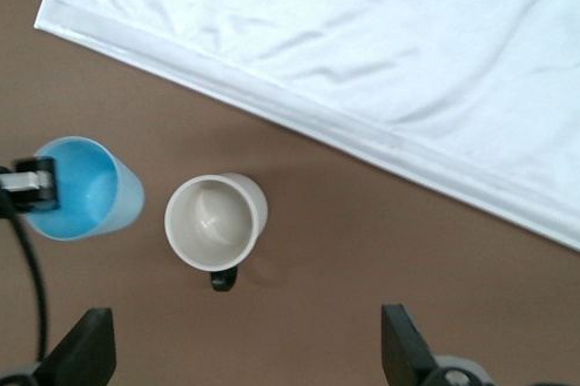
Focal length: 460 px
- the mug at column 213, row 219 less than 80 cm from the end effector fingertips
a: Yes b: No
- a
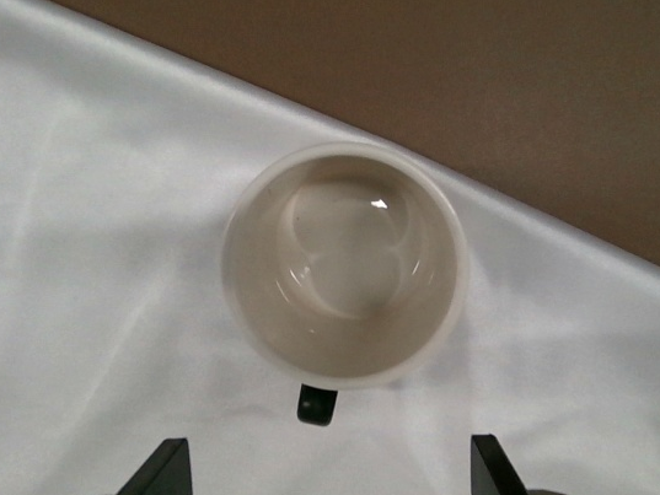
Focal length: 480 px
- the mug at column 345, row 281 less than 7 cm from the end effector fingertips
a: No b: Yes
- a
